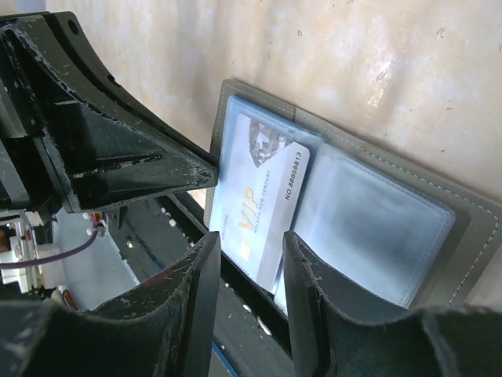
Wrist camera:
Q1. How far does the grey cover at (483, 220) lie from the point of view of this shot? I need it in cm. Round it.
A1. 11 cm

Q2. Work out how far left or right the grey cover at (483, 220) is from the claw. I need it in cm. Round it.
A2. right by 8 cm

